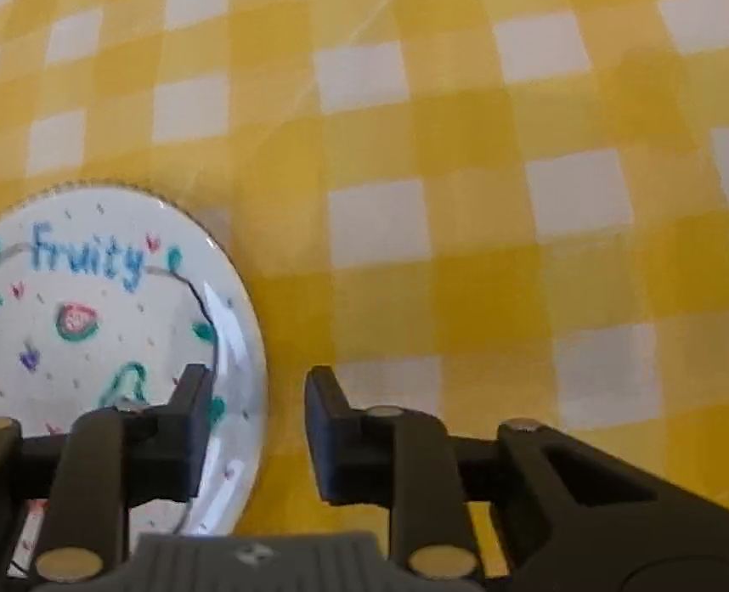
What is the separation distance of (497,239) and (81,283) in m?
0.126

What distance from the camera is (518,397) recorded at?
0.585 feet

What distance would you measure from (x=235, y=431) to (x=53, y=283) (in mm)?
75

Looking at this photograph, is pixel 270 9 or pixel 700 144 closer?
pixel 700 144

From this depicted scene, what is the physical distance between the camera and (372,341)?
0.190m

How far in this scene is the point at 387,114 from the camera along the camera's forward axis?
208 millimetres

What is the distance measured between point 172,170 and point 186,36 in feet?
0.202

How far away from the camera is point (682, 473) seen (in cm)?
16.2

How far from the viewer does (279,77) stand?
0.220m

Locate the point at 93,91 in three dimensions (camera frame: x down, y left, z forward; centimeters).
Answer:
(-8.5, 11.2, 23.7)

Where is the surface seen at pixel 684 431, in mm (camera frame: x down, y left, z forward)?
(40, -94, 166)

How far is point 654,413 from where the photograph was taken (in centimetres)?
16.9

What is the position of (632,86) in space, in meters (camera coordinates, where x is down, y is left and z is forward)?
(-0.067, -0.092, 0.193)

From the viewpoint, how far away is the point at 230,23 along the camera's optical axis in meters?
0.232

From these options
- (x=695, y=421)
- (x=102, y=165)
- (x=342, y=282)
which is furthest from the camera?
(x=102, y=165)

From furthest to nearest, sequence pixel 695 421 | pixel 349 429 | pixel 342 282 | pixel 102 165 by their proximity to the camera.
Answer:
pixel 102 165 > pixel 342 282 > pixel 695 421 > pixel 349 429

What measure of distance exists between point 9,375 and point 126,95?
122 mm

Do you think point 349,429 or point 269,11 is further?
point 269,11

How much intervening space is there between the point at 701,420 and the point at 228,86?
0.197m

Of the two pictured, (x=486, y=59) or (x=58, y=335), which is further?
(x=486, y=59)

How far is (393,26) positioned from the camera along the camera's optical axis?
0.708 ft

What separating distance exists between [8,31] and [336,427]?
11.01 inches

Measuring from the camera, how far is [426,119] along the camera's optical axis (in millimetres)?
205
